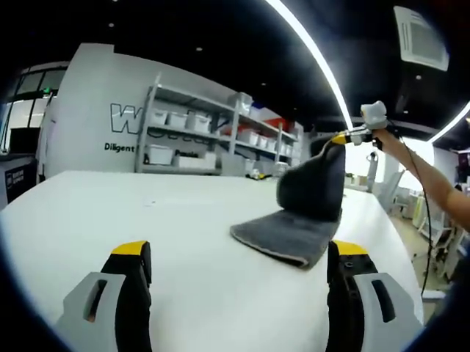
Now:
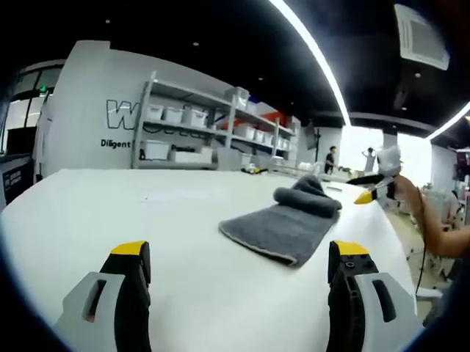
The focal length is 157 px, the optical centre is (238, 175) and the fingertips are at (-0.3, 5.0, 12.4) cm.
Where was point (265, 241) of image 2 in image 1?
[274, 244]
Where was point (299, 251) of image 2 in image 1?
[308, 253]
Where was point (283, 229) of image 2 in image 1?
[291, 233]
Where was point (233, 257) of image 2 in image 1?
[239, 259]
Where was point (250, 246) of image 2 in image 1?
[260, 249]
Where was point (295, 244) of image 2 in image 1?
[304, 247]
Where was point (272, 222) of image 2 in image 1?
[280, 226]
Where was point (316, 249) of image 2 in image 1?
[324, 252]
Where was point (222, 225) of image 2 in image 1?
[232, 229]
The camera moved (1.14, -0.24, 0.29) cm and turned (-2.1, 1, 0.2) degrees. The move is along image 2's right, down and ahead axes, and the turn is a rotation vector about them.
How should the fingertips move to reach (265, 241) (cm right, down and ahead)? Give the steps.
In image 1: (274, 244)
Lens distortion: small
Corrected for the turn = (274, 244) rotated by (2.1, -1, -0.2) degrees = (271, 237)
Shift in x = 271 - 265 = 6 px, too small to triangulate
Depth ~ 23.5 cm
Right of the camera ~ 4.4 cm
Down from the camera ~ 10.8 cm
From the fingertips = (right, down, depth) - fingertips = (4.4, 10.8, 23.5) - (-0.3, 5.0, 12.4) = (4.7, 5.8, 11.1) cm
Between the fingers? no
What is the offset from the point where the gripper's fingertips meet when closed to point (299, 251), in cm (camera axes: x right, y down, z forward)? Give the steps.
In image 1: (308, 253)
Lens distortion: too large to triangulate
Depth ~ 20.9 cm
Right of the camera ~ 9.5 cm
Down from the camera ~ 11.8 cm
From the fingertips = (right, down, depth) - fingertips = (9.5, 11.8, 20.9) - (-0.3, 5.0, 12.4) = (9.8, 6.8, 8.5) cm
Between the fingers? no
